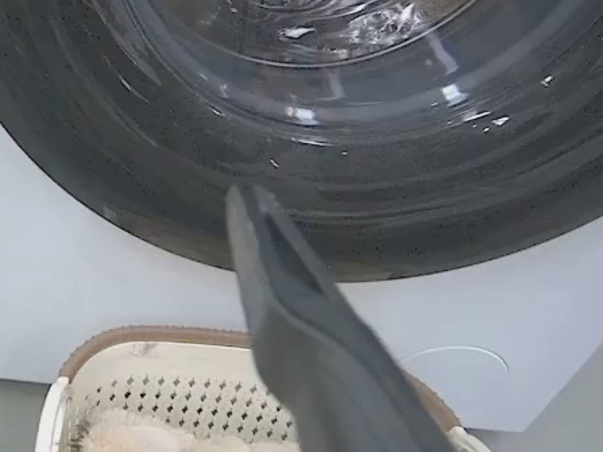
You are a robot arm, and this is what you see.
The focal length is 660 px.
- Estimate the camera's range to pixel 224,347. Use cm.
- 53.7cm.
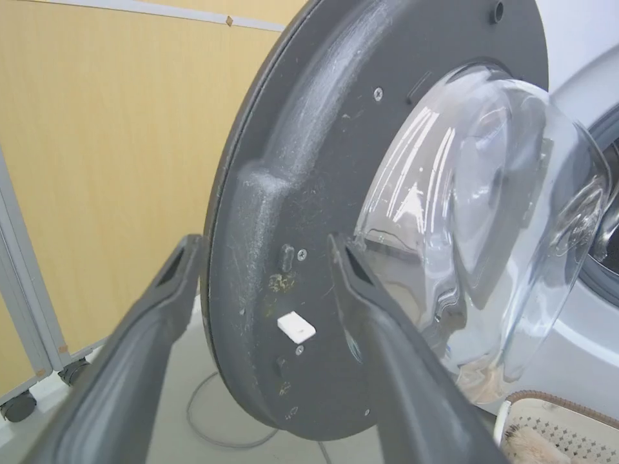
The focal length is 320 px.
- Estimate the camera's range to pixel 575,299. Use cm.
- 51.6cm.
